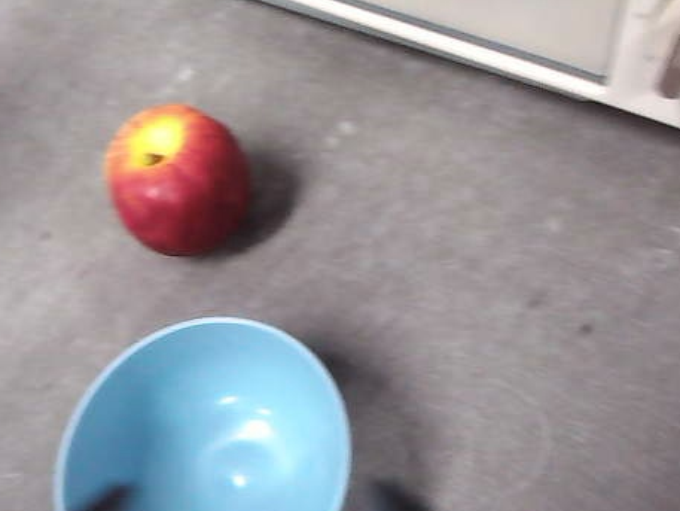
Question: What does the apple measure across in inches? Tell me briefly.
Answer: Just about 2.7 inches.

Question: Is the cream TOSHIBA oven or is the apple the farther one from the camera? Tell me briefly.
Answer: The apple sits farther back.

